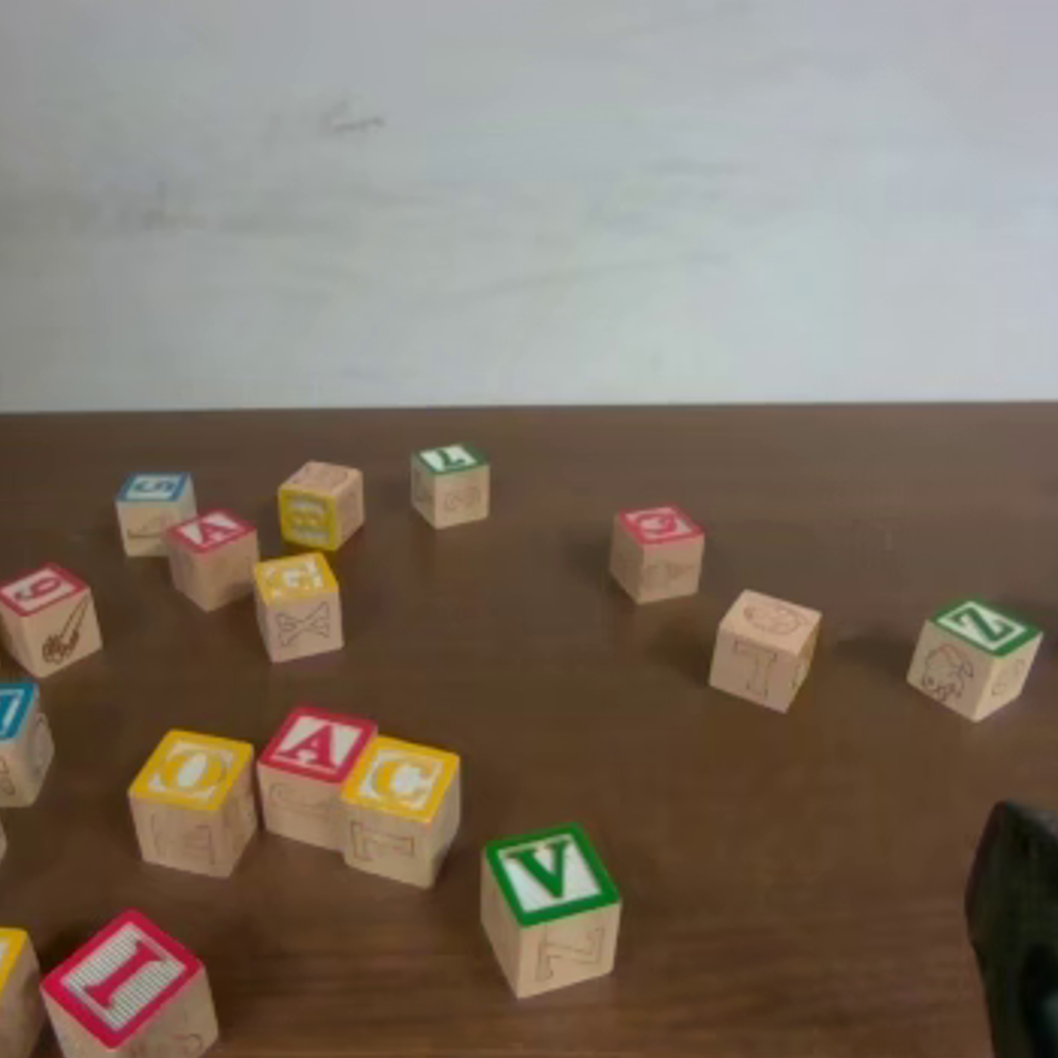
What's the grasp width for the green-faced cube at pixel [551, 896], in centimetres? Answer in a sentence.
Measured across, the green-faced cube at pixel [551, 896] comes to 3.9 cm.
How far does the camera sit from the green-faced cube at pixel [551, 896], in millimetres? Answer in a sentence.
In camera coordinates, the green-faced cube at pixel [551, 896] has a depth of 264 mm.
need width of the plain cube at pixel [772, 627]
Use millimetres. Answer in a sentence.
The span of the plain cube at pixel [772, 627] from edge to edge is 34 mm.
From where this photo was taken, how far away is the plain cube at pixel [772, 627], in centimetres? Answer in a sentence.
The range from the camera to the plain cube at pixel [772, 627] is 36.7 cm.
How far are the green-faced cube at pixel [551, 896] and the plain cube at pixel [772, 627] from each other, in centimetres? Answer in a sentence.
The vector from the green-faced cube at pixel [551, 896] to the plain cube at pixel [772, 627] has a length of 15.3 cm.
